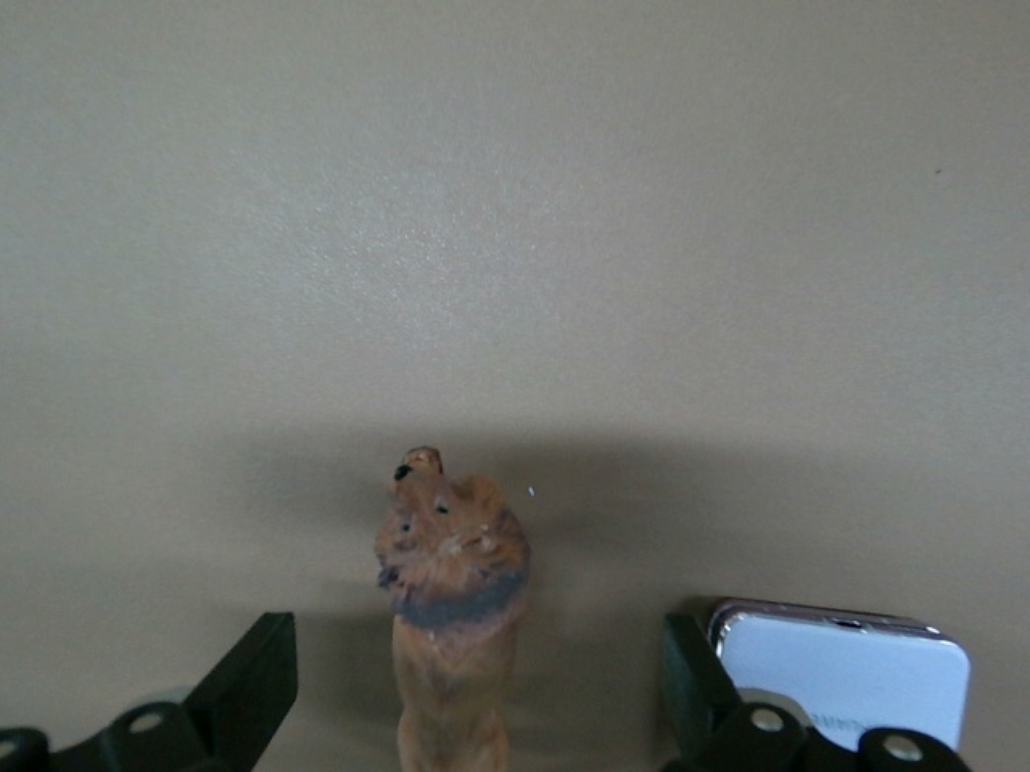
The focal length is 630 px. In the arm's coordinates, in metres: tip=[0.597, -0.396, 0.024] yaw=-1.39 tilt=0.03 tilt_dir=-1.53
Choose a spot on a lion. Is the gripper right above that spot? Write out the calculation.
Lion: pixel (453, 618)
Going straight down, the gripper lands at: (480, 628)
Offset right in the picture ≈ -0.004 m
Offset up in the picture ≈ 0.018 m
Picture right, in the arm's axes = (cos(yaw), sin(yaw)) = (cos(-1.39), sin(-1.39)) = (0.180, -0.984)
Picture up, in the arm's axes = (-sin(yaw), cos(yaw)) = (0.984, 0.180)
Move = offset right · picture right + offset up · picture up = -0.004 · (0.180, -0.984) + 0.018 · (0.984, 0.180) = (0.017, 0.007) m
Target = tip + move = (0.597, -0.396) + (0.017, 0.007) = (0.614, -0.389) m
Length of the move = √(0.017² + 0.007²) = 0.018 m
Lined up (within 0.02 m)? 0.018 < 0.02, so yes
